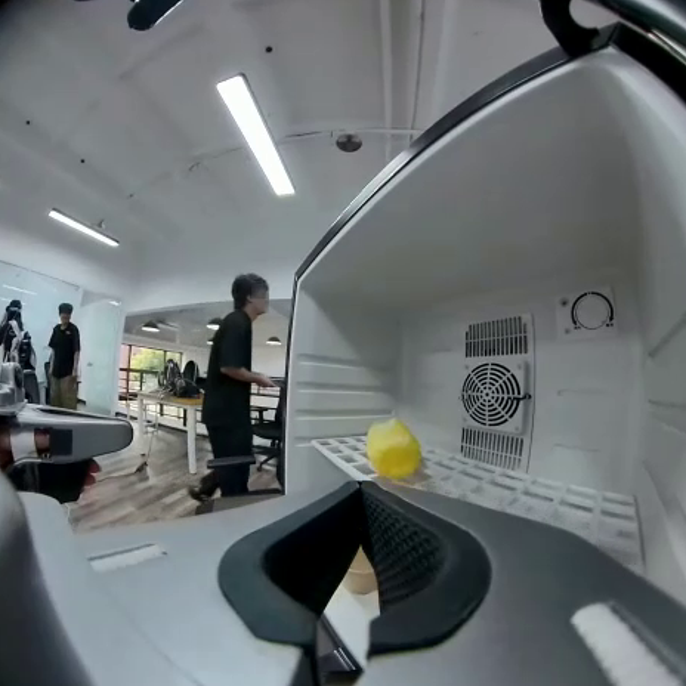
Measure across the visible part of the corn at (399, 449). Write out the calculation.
Real span: about 4.9 cm
Opposite edges: (365, 449), (420, 449)
Span in the image = 420 - 365 = 55 px
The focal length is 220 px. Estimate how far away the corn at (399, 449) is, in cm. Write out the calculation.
Distance from the camera = focal length * real span / span in the image = 220 * 4.9 / 55 = 19.6 cm
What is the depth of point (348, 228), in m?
0.186
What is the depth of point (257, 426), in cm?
247.0
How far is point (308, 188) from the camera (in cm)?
243.5
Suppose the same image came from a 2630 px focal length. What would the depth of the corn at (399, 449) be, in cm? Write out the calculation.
Distance from the camera = focal length * real span / span in the image = 2630 * 4.9 / 55 = 234.3 cm
